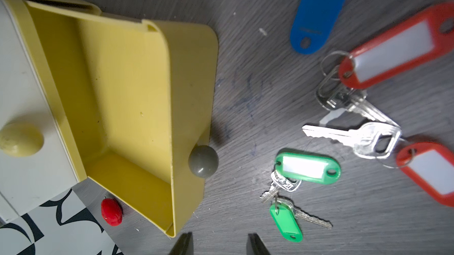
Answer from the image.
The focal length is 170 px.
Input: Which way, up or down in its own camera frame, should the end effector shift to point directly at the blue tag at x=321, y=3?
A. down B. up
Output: B. up
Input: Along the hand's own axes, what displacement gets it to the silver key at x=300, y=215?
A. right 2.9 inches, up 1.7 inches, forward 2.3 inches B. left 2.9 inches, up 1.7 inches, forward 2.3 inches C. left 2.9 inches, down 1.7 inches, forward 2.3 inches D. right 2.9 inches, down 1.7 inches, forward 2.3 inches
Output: D. right 2.9 inches, down 1.7 inches, forward 2.3 inches
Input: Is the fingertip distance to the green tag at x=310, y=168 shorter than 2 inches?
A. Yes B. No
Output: B. No
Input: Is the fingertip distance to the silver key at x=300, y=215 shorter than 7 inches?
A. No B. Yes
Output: B. Yes
